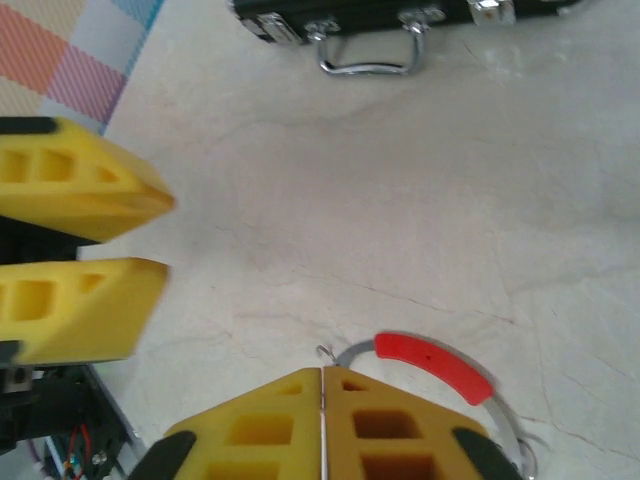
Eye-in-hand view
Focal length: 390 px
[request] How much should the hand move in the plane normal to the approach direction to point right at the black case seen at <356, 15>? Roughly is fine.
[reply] right by 3 centimeters; up by 10 centimeters
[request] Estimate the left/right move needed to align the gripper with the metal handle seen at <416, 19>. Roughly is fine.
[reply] right by 7 centimeters
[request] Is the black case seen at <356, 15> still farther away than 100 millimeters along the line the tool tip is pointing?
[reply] yes
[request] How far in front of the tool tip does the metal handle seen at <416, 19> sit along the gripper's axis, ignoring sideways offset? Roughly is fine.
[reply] 26 centimeters
